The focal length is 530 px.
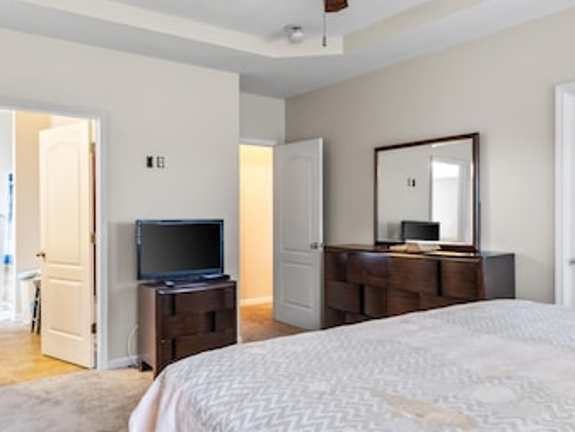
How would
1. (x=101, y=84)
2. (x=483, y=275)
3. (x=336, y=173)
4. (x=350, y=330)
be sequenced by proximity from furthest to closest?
(x=336, y=173) → (x=101, y=84) → (x=483, y=275) → (x=350, y=330)

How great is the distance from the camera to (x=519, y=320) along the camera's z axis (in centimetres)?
225

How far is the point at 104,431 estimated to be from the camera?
9.83ft

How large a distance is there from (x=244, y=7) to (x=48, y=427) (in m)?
2.96

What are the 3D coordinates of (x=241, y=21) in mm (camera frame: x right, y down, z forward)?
(-347, -1470, 3962)

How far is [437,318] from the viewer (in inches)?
90.6

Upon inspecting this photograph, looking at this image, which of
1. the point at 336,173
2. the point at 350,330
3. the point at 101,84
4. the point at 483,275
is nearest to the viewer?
the point at 350,330

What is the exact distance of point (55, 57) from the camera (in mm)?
3962

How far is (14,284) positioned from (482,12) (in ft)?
18.7

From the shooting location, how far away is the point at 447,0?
3.50 metres

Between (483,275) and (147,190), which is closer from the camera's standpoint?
(483,275)

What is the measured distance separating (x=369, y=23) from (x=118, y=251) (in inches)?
106

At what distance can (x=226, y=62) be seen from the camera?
4.54 metres

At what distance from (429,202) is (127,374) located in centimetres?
276

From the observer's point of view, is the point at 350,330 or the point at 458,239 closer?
the point at 350,330

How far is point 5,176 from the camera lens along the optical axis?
23.6 feet

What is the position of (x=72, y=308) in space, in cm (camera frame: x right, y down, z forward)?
(-178, 76, 438)

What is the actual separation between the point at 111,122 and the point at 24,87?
2.17 feet

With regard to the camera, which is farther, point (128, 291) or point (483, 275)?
point (128, 291)

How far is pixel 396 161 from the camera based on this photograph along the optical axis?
463 cm

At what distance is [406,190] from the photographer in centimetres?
451

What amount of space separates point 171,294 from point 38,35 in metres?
2.15

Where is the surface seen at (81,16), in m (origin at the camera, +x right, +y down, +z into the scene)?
(-1.38, -1.33, 3.51)
